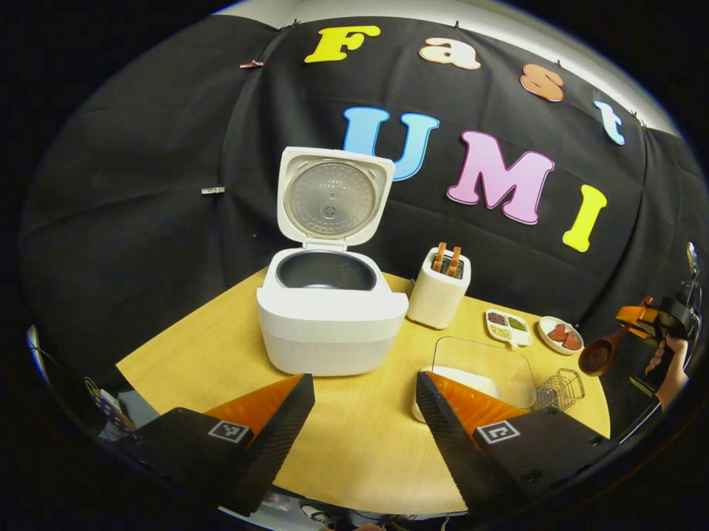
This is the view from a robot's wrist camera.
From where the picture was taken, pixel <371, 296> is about 33.1 cm away.
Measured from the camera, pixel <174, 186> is 62.5 cm away.
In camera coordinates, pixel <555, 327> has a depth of 58.4 cm.
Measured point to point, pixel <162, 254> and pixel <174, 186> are 28.7 cm apart.
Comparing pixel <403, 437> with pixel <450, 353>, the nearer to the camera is pixel <403, 437>.
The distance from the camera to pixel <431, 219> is 73.5 cm.
